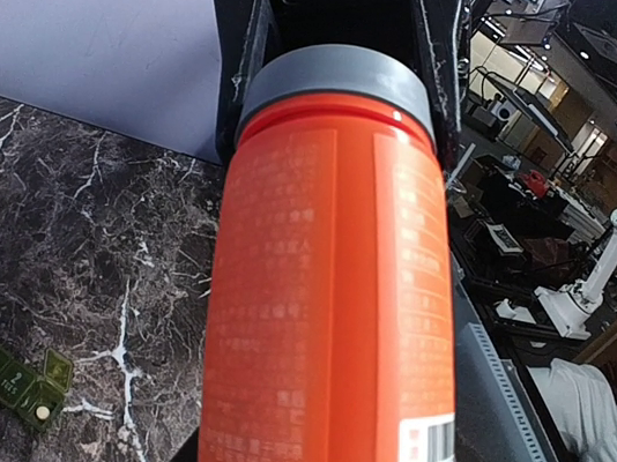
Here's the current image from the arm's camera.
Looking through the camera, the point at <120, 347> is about 35.6 centimetres away.
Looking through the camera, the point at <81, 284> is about 38.3 centimetres away.
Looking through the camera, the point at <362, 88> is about 7.6 centimetres away.
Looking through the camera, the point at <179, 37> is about 61.0 centimetres away.
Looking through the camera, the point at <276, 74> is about 8.3 centimetres away.
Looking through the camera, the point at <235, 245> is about 7.0 centimetres away.
